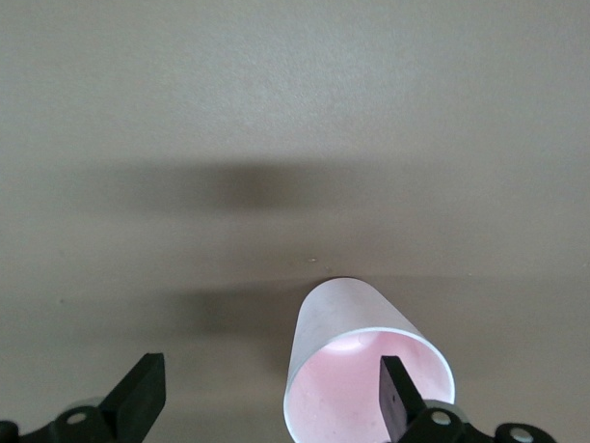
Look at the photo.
How distant is the surface at (x=84, y=258) from the surface at (x=311, y=241)? Use cm. Digits only.
Answer:
14.0
Say whether the surface at (x=551, y=353) sits closer to the lens than the surface at (x=134, y=407) does. Write 1 for yes and 0 for no.
Answer:
0
Find out if the surface at (x=579, y=413) is farther than 19 cm from the camera
Write 1 for yes and 0 for no.
Answer:
1
Where along the depth axis is the surface at (x=439, y=363), counting from the camera? Use cm. Digits only.
Answer:
16.9
What distance is the surface at (x=311, y=241) from the camera at? Use cm. Digits only.
Answer:
23.1
Give the 3D distance separating the surface at (x=134, y=407) and the surface at (x=579, y=413). Use cm. Digits only.
Answer:
31.2
Is the surface at (x=84, y=258) more remote from the camera than the surface at (x=34, y=30)? Write 1 for yes and 0 for no.
Answer:
1
Work out how far the surface at (x=439, y=363) is from the surface at (x=551, y=353). Use cm. Digits only.
Answer:
14.8
